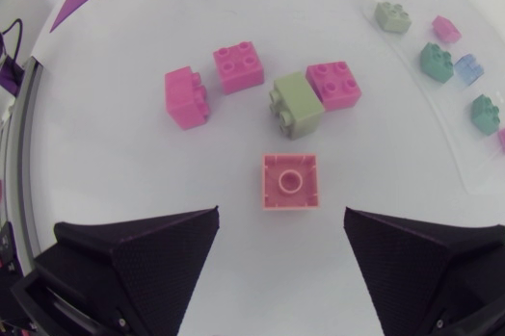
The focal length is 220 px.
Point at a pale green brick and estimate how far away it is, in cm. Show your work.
Pixel: (298, 106)
Endpoints: (278, 114), (314, 93)
Apparent size = sqrt((314 - 278)**2 + (114 - 93)**2) = 42 px
True size ~ 2.5 cm
Distance = focal length * true size / apparent size = 220 * 2.5 / 42 = 13.1 cm
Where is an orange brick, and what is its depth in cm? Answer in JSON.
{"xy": [291, 182], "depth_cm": 12.4}
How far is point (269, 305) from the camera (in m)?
0.118
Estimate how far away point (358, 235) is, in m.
0.089
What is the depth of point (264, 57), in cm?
17.1
